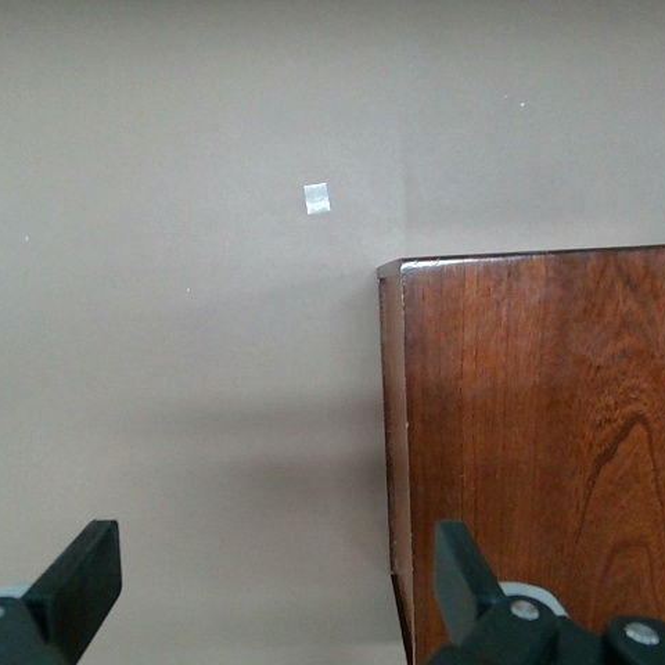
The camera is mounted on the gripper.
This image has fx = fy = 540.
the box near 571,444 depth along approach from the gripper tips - 0.20 m
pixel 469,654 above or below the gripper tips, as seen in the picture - below
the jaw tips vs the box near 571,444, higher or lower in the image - lower
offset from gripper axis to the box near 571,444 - 0.19 m to the right, 0.03 m down
